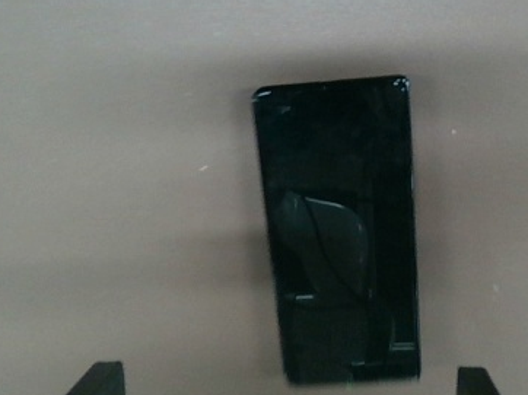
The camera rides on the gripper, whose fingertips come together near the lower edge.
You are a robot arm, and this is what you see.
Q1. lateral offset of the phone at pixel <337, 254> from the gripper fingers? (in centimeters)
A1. right 1.4 centimeters

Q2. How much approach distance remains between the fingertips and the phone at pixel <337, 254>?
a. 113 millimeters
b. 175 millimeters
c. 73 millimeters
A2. a

